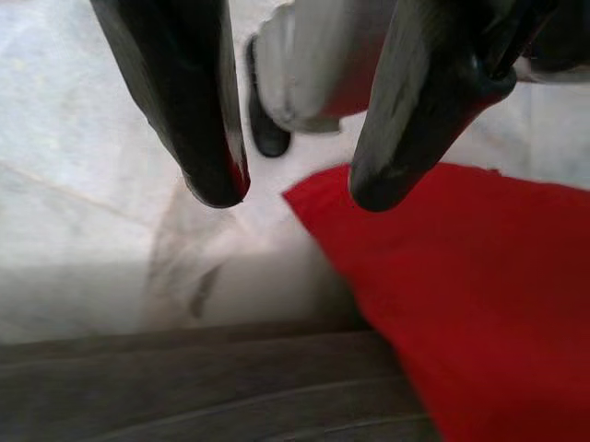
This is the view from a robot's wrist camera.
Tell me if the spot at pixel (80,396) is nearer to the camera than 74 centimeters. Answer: Yep
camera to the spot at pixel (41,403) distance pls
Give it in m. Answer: 0.301 meters
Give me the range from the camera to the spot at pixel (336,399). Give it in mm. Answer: 294 millimeters
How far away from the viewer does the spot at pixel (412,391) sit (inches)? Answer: 11.5 inches
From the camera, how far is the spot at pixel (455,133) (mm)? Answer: 65 millimeters
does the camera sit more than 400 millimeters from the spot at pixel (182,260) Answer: Yep
